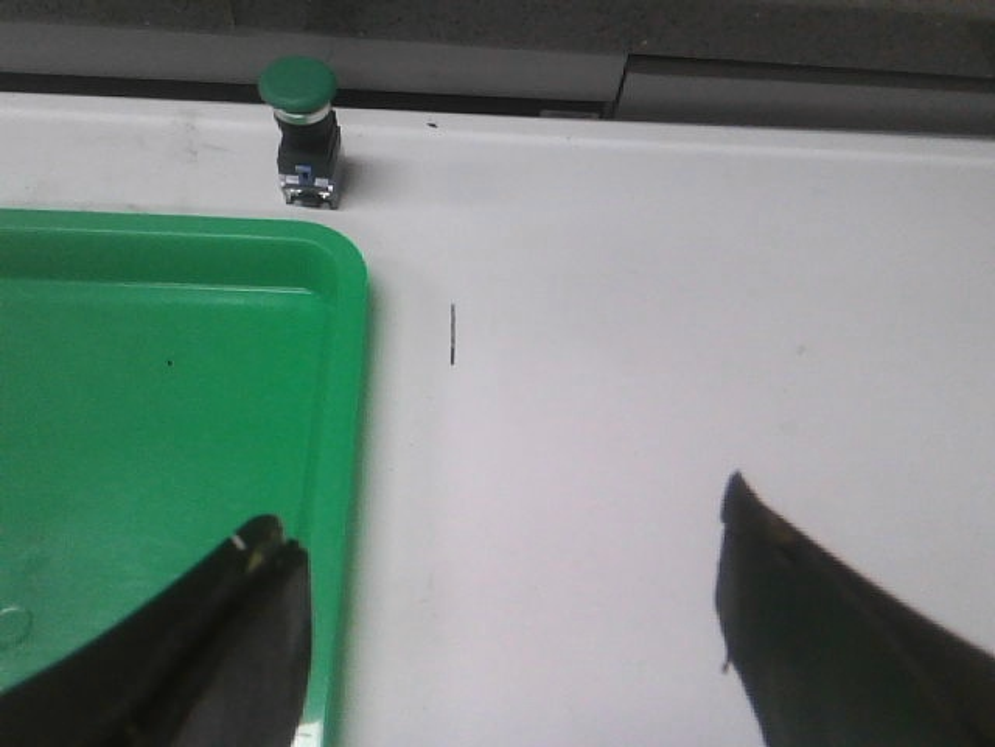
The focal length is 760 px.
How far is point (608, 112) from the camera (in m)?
0.504
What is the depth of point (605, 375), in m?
0.393
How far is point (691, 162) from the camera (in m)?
0.481
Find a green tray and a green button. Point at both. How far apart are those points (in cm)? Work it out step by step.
Green tray: at (181, 354), depth ~ 37.4 cm
Green button: at (296, 84), depth ~ 37.7 cm
Difference in the image plane ~ 14.3 cm
Depth difference = 37.7 - 37.4 = 0.3 cm
Straight-line distance = sqrt(difference in the image plane**2 + depth difference**2) = sqrt(14.3**2 + 0.3**2) = 14.3 cm
